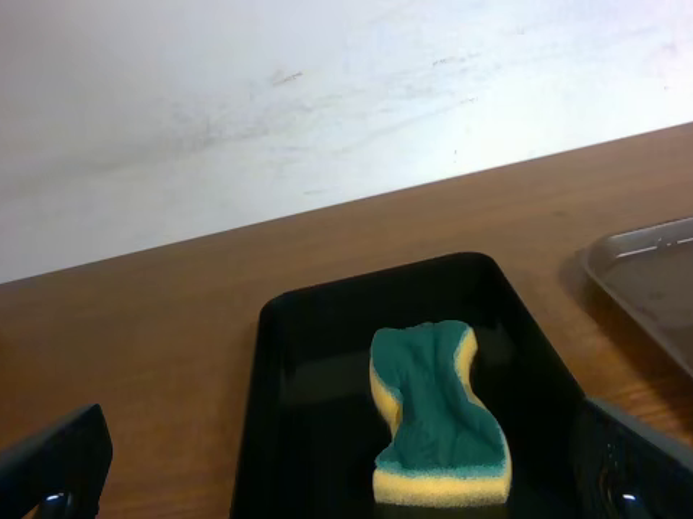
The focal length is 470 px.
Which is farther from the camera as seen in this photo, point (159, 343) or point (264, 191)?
point (264, 191)

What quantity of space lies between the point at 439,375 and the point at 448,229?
9.91 inches

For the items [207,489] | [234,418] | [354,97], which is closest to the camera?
[207,489]

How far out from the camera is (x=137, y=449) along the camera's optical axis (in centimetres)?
33.6

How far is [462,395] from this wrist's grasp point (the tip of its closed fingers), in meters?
0.189

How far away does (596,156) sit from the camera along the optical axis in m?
0.583

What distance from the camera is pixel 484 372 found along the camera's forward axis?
0.320 metres

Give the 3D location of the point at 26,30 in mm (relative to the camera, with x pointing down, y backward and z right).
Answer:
(-257, -519, -359)

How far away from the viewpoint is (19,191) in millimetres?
608

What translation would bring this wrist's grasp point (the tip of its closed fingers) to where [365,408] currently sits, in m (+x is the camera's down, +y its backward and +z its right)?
(0.067, -0.222, 0.015)

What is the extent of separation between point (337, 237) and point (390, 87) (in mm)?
193

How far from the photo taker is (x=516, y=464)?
257mm

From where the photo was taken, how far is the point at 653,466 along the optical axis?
6.9 cm

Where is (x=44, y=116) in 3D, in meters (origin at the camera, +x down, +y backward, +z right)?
(-0.175, -0.564, -0.368)

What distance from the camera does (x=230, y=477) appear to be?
0.976 ft

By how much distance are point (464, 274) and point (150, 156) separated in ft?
1.418

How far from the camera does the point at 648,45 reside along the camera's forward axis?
1.823ft

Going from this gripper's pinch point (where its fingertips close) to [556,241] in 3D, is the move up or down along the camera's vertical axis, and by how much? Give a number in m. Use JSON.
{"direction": "up", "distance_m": 0.051}

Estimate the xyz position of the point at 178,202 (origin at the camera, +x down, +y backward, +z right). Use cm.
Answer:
(-7.6, -62.6, -22.6)

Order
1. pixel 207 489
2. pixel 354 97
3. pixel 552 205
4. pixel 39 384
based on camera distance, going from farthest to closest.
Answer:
pixel 354 97 → pixel 552 205 → pixel 39 384 → pixel 207 489

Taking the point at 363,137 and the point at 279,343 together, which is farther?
the point at 363,137

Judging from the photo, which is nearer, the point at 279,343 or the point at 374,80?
the point at 279,343

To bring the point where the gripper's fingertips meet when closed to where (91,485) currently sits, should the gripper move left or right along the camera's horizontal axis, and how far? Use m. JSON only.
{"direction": "left", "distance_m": 0.048}

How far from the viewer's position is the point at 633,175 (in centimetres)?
51.6

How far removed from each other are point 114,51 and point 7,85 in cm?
13.8

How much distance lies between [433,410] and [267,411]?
0.114m

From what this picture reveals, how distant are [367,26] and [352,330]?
1.165ft
